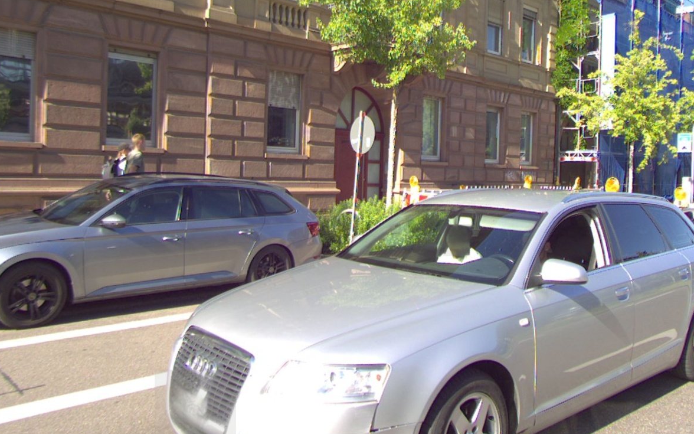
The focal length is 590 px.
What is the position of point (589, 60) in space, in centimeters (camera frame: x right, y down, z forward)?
(971, -603, 2313)

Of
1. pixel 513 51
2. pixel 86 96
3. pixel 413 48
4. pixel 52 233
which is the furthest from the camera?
pixel 513 51

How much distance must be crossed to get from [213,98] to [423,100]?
6.83 metres

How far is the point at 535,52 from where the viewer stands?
21.3 metres

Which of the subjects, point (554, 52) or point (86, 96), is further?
point (554, 52)

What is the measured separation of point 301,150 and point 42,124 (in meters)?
5.86

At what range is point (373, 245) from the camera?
4496mm

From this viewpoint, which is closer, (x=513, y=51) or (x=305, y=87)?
(x=305, y=87)

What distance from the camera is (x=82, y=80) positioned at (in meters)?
10.8

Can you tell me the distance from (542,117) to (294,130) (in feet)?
35.9

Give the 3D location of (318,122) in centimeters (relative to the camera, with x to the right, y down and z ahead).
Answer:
(-69, -227, 1450)

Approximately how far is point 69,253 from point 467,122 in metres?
14.4

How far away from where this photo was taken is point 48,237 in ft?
19.5

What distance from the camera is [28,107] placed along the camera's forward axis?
10.5 m

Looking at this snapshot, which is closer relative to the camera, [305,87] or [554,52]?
[305,87]

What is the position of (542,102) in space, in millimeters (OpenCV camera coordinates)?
(7182, -4048, 21267)

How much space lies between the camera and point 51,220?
6.31 metres

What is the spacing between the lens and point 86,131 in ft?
35.8

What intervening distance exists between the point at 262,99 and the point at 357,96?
3770 millimetres

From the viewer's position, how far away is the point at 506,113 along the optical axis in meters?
20.0

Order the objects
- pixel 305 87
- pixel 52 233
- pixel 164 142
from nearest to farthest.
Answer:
pixel 52 233 < pixel 164 142 < pixel 305 87

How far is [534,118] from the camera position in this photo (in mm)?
21471

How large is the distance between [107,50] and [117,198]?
5.87 metres
